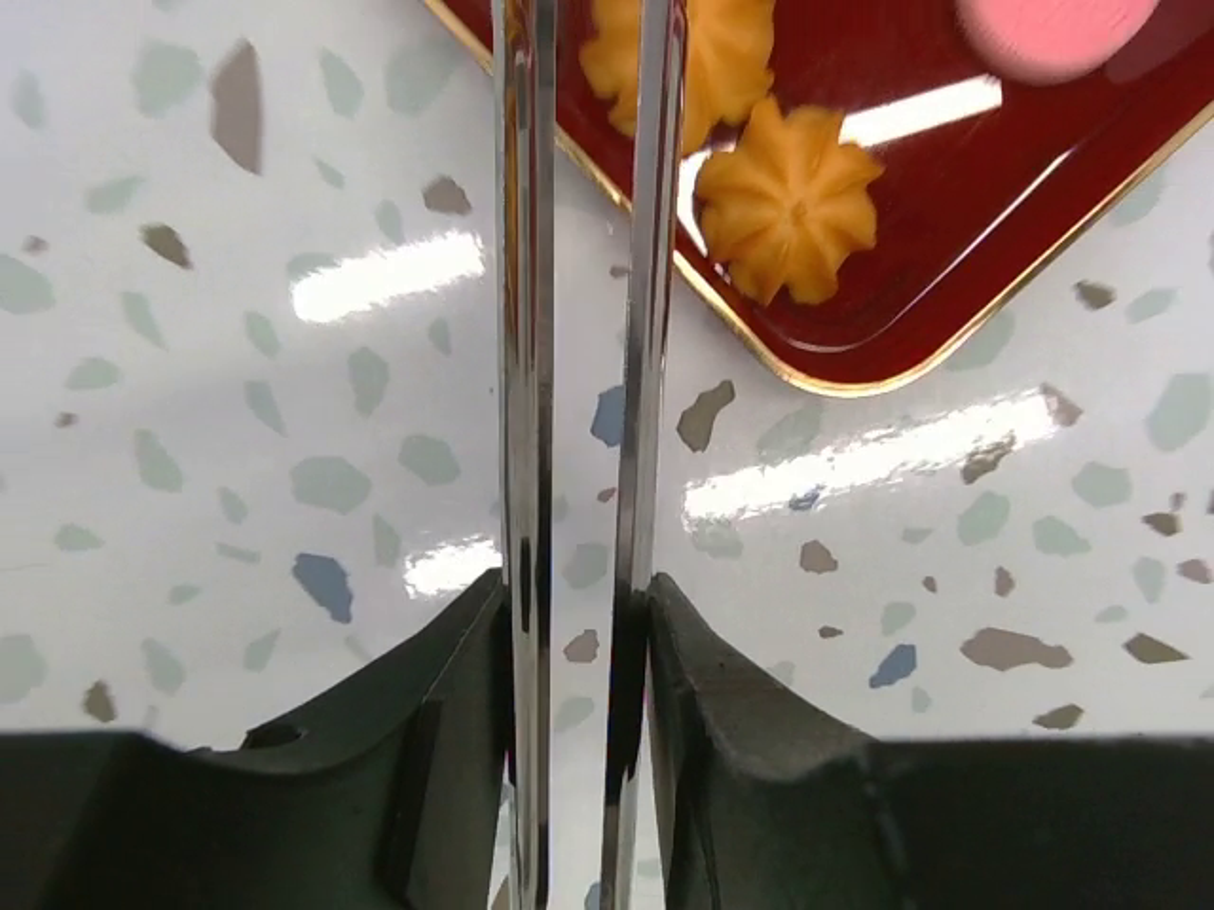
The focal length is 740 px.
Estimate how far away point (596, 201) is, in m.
0.173
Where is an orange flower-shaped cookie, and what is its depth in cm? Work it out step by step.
Position in the image: (786, 213)
Edge pixels: (729, 272), (844, 144)
Size in pixels = sqrt((844 - 729)**2 + (272 - 144)**2) = 172 px
Actual size ~ 3.7 cm
Depth = focal length * actual size / size in pixels = 740 * 3.7 / 172 = 15.9 cm
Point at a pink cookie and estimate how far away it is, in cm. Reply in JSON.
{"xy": [1038, 42], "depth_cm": 15.8}
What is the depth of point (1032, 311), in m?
0.181
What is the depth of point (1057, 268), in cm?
17.9
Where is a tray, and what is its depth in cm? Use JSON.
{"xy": [1000, 169], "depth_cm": 17.0}
